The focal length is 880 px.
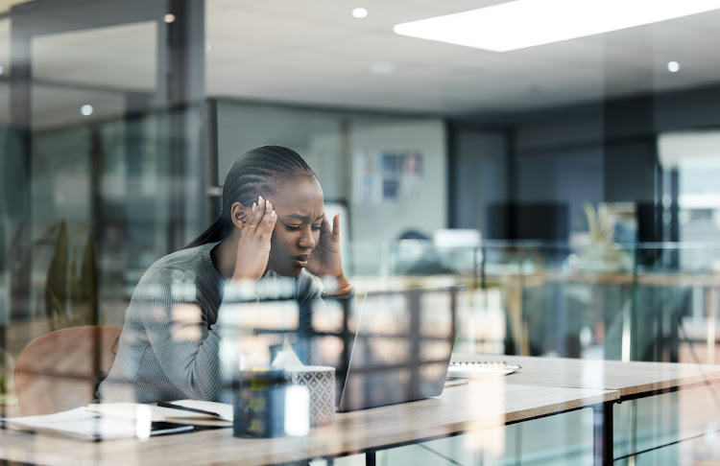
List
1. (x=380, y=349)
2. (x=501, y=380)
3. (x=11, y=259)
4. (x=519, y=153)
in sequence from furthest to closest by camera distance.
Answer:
1. (x=519, y=153)
2. (x=11, y=259)
3. (x=501, y=380)
4. (x=380, y=349)

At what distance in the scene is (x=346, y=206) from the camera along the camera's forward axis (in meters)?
6.85

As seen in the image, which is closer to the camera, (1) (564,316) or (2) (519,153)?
(1) (564,316)

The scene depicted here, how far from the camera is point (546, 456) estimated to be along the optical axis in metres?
2.76

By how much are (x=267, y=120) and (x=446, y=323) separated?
4.09 m

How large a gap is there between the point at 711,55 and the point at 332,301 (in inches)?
88.9

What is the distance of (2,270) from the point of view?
2.46m

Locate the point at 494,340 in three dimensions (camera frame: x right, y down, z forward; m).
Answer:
(0.64, 0.51, 4.17)

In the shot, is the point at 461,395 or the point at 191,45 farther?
the point at 191,45

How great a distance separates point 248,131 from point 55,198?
1122 mm

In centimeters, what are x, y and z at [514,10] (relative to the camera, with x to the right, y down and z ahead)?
(45, -65, 255)

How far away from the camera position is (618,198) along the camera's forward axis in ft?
21.4

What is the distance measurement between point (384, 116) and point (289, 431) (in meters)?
6.06

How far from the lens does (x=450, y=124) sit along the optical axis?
7438 mm

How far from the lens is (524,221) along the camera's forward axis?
7398mm

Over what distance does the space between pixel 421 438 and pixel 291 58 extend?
3.79 meters

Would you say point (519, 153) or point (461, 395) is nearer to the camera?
point (461, 395)

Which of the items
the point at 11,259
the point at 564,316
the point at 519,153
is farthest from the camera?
the point at 519,153

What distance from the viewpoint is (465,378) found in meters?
1.55

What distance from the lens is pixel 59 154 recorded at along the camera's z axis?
3107mm

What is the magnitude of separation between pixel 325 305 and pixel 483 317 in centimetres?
257

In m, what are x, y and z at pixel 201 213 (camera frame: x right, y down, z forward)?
(-0.51, -0.06, 2.85)

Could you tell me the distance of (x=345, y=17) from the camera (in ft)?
11.8
